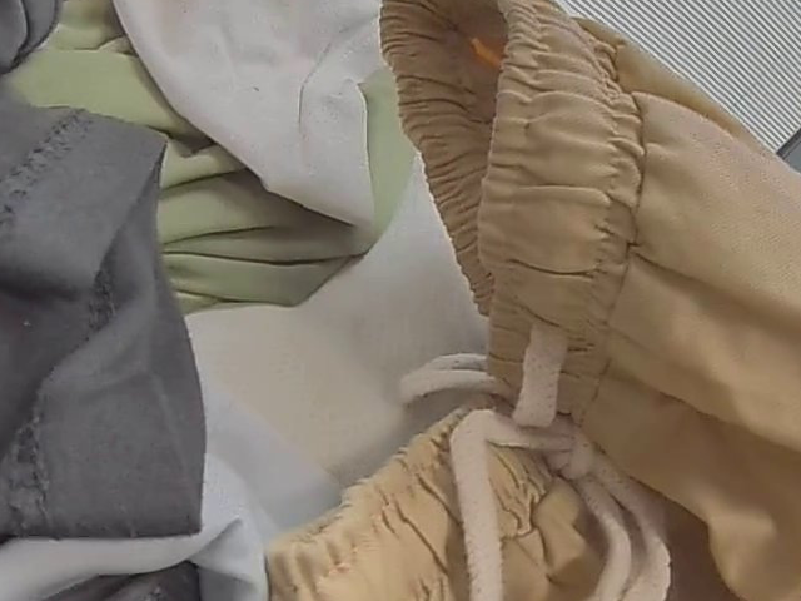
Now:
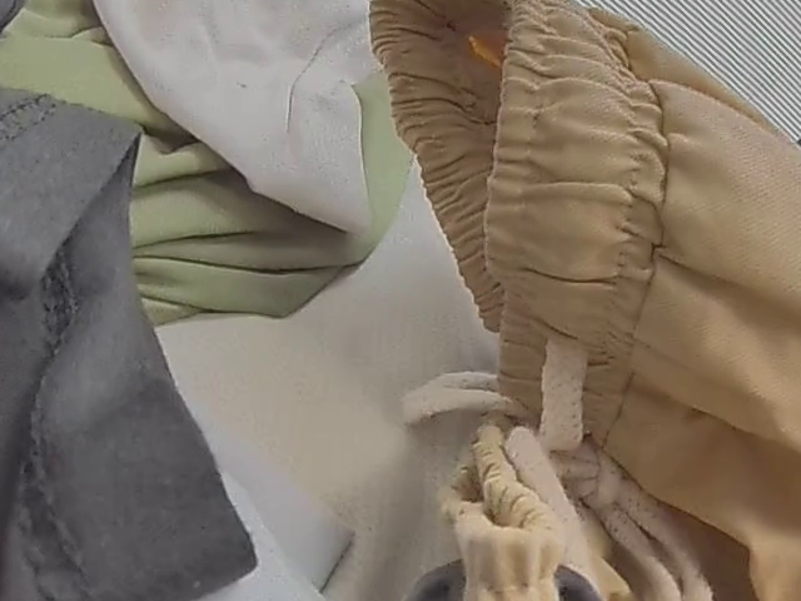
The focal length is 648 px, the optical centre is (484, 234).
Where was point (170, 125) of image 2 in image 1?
[190, 130]
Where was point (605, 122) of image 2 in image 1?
[588, 132]
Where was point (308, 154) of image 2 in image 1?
[316, 152]
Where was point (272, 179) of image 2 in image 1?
[283, 178]
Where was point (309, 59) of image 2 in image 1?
[318, 60]
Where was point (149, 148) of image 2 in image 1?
[172, 153]
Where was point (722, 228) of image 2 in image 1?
[690, 231]
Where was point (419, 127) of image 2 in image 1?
[424, 126]
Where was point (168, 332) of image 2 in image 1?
[193, 322]
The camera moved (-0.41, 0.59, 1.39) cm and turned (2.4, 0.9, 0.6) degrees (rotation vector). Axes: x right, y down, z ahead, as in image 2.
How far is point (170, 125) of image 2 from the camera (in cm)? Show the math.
Match in image 1: (190, 130)
Lens distortion: too large to triangulate
Estimated depth: about 13.9 cm
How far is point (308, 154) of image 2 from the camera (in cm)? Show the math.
Match in image 1: (316, 152)
Lens distortion: small
Without the rotation = (316, 152) rotated by (-2.4, -0.9, -0.6) degrees = (305, 181)
Shift in y = 181 - 154 = 27 px
Pixels from centre = 181 - 234 = -53 px
Depth = (focal length * move down - pixels from centre * move ahead) / shift = (648 * 0.59 - (-53) * 1.39) / 27 = (382.32 - (-73.67)) / 27 = 455.99 / 27 = 16.9 cm
